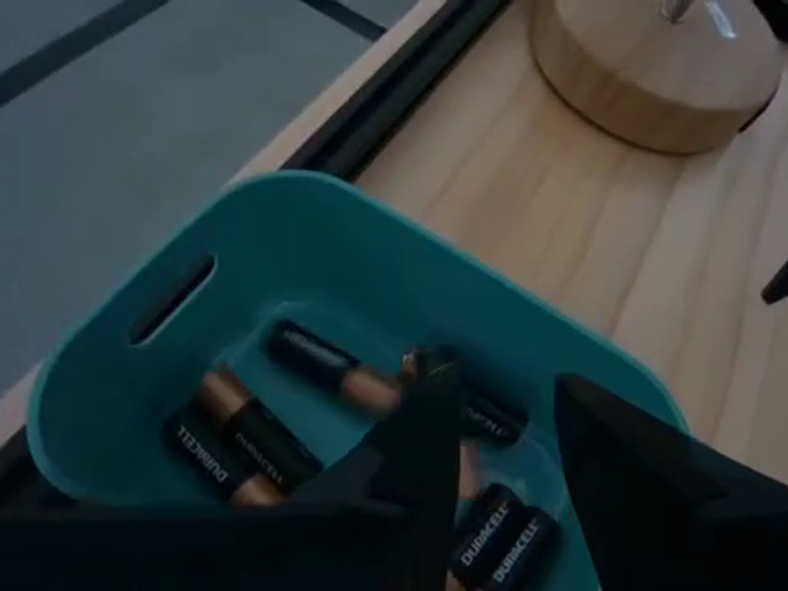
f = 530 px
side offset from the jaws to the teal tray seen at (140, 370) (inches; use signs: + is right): -3.8
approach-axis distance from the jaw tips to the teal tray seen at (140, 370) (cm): 3.3
